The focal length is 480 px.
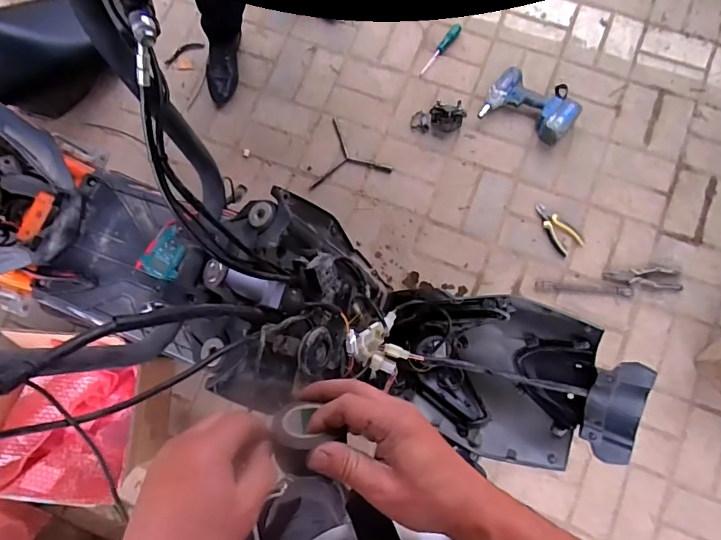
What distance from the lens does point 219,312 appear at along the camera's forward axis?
1.548 feet

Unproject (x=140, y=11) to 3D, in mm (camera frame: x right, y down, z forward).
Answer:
(-167, -196, 362)

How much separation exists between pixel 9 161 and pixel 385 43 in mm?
1043

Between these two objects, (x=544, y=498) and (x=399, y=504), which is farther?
(x=544, y=498)

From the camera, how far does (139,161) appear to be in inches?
51.19

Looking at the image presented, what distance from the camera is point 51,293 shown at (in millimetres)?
991

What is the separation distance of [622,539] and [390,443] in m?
1.28

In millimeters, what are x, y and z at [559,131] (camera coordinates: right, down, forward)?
(533, -370, 1279)

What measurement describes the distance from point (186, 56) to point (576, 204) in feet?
4.09

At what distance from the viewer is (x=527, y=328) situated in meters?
0.79

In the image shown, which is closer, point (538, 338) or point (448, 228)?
point (538, 338)

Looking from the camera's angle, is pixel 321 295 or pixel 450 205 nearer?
pixel 321 295

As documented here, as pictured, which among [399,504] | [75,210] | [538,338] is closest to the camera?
[399,504]

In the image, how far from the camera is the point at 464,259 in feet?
4.39

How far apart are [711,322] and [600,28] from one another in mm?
894

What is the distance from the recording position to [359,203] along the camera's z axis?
4.527ft

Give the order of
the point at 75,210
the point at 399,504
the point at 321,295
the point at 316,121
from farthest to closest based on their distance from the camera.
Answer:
the point at 316,121 > the point at 75,210 > the point at 321,295 > the point at 399,504

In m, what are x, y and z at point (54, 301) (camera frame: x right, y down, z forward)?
(-0.641, 0.067, 1.003)

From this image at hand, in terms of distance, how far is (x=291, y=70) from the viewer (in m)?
1.46

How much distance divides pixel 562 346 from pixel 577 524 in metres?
0.78

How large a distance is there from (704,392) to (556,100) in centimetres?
88.9

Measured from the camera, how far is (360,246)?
137.4 centimetres

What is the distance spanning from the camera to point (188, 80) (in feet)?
4.88
